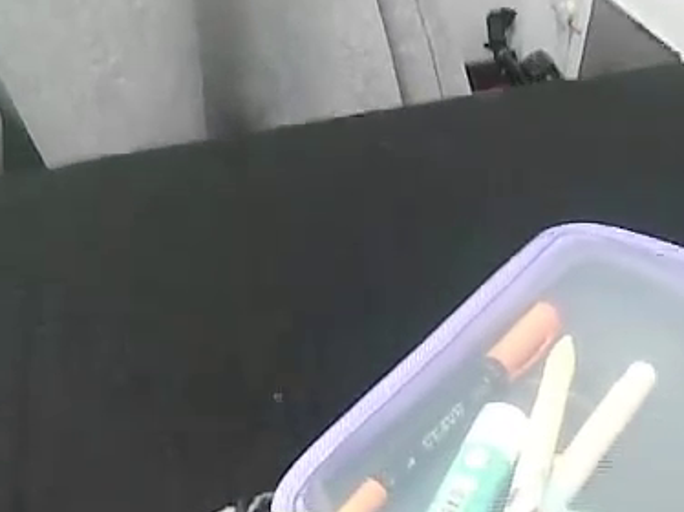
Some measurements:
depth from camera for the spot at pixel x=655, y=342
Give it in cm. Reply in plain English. The spot at pixel x=655, y=342 lies at roughly 34.3 cm from the camera.
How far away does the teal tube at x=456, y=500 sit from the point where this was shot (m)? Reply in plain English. The teal tube at x=456, y=500 has a depth from the camera of 0.295 m.
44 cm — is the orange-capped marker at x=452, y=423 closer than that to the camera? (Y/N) Y
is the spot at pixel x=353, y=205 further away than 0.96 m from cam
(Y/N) N
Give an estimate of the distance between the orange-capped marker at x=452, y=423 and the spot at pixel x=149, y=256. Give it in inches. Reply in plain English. distance from the orange-capped marker at x=452, y=423 to the spot at pixel x=149, y=256 is roughly 6.6 in
